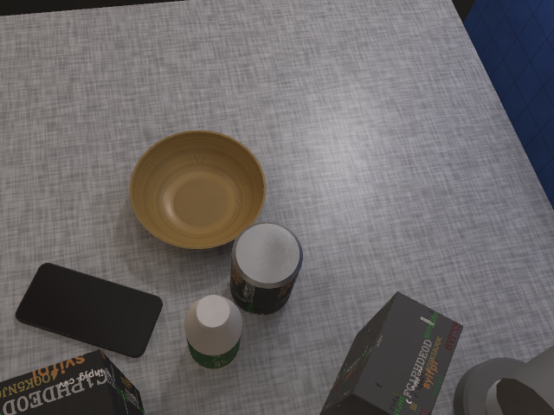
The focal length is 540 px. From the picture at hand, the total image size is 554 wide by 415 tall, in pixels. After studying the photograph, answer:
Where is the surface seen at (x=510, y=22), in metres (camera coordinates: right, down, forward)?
(0.400, -0.317, 0.930)

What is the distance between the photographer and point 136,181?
0.66 m

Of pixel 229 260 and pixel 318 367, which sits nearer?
pixel 318 367

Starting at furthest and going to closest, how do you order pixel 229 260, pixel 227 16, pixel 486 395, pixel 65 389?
pixel 227 16 > pixel 229 260 > pixel 486 395 > pixel 65 389

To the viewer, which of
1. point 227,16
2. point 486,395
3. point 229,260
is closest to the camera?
point 486,395

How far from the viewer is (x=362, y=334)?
58.8 cm

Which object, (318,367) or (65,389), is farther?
(318,367)

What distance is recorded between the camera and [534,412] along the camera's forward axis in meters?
0.47

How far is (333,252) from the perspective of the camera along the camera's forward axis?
0.69 m

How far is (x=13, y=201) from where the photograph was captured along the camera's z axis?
675 millimetres

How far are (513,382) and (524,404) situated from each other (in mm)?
21

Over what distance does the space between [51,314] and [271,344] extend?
0.25m

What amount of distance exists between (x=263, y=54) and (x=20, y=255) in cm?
44.2

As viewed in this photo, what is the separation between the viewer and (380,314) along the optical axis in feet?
1.73

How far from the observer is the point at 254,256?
0.56 m

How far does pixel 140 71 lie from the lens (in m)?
0.78

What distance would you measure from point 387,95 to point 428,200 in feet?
0.58

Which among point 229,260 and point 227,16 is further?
point 227,16

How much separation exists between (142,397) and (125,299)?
0.11 m

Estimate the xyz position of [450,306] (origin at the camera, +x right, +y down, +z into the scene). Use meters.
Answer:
(0.214, 0.122, 0.667)

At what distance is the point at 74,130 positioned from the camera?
729mm

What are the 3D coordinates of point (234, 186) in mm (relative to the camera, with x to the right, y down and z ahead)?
(-56, -28, 704)

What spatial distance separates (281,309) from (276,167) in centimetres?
19.7
